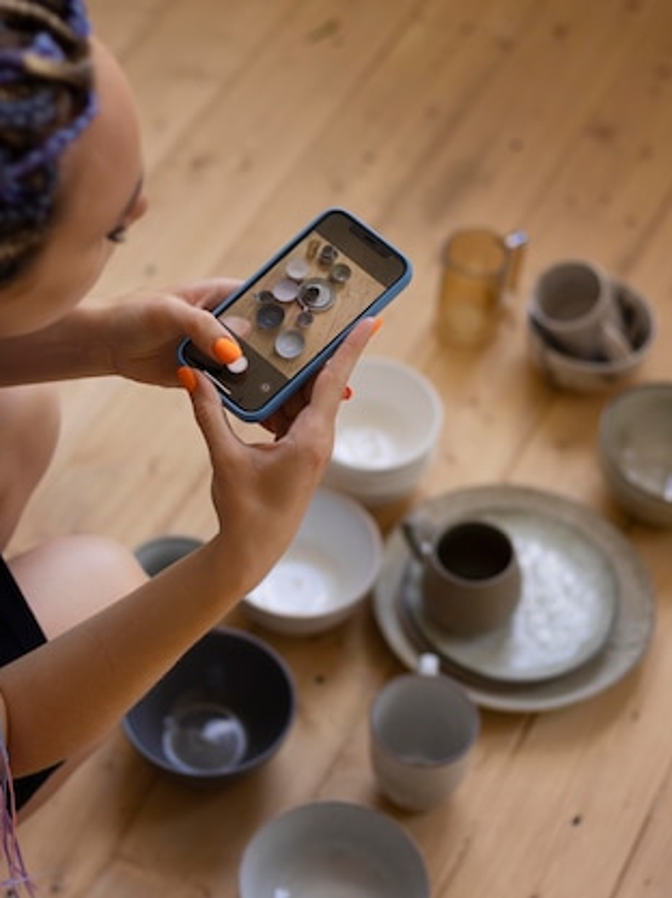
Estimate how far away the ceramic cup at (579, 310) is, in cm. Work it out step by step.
Endpoints: (528, 311), (619, 311)
Physical size ~ 10.2 cm
Size in pixels = 619 - 528 = 91 px
Focal length ~ 1490 px
Distance = focal length * physical size / size in pixels = 1490 * 10.2 / 91 = 167.0 cm
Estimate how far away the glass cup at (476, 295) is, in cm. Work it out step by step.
Endpoints: (476, 226), (476, 349)
Physical size ~ 14.0 cm
Size in pixels = 349 - 226 = 123 px
Distance = focal length * physical size / size in pixels = 1490 * 14.0 / 123 = 169.6 cm
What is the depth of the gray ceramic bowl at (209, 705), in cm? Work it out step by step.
Endpoints: (273, 650), (159, 769)
Physical size ~ 15.6 cm
Size in pixels = sqrt((273 - 159)**2 + (769 - 650)**2) = 165 px
Distance = focal length * physical size / size in pixels = 1490 * 15.6 / 165 = 140.9 cm
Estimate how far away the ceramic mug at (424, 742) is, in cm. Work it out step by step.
Endpoints: (424, 654), (424, 811)
Physical size ~ 14.4 cm
Size in pixels = 811 - 654 = 157 px
Distance = focal length * physical size / size in pixels = 1490 * 14.4 / 157 = 136.7 cm
